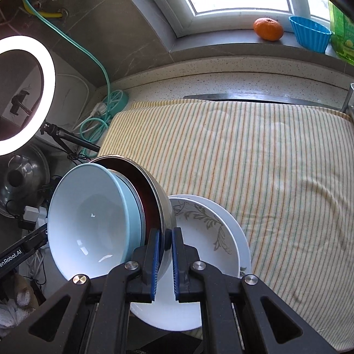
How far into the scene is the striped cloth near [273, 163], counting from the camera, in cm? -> 22.8 cm
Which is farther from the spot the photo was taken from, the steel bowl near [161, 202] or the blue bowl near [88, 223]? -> The blue bowl
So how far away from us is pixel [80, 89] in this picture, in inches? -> 19.7 in
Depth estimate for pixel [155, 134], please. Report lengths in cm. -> 34.5 cm
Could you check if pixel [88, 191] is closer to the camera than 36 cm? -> Yes
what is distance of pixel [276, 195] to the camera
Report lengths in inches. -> 8.3 in
